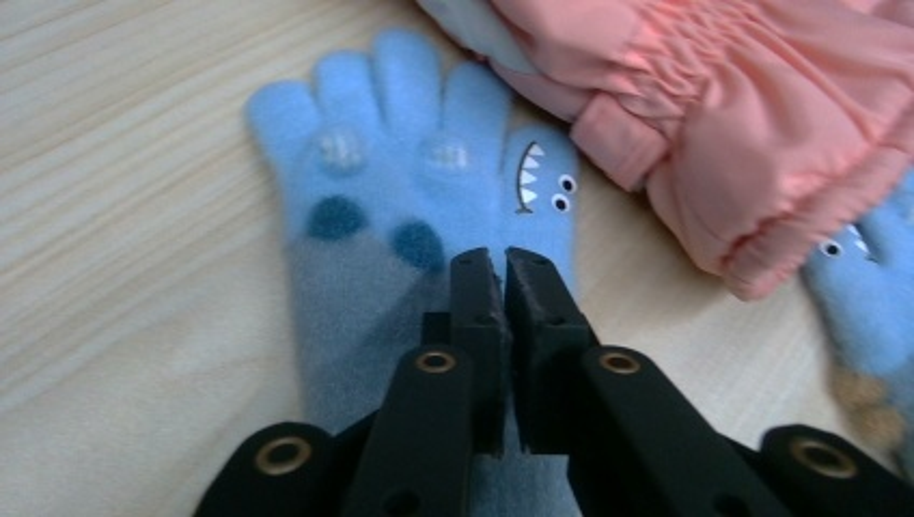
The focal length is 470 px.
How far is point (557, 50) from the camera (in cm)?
11.0
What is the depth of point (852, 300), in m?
0.124
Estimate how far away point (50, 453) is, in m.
0.094
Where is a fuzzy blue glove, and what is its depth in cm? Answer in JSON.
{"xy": [414, 184], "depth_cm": 10.9}
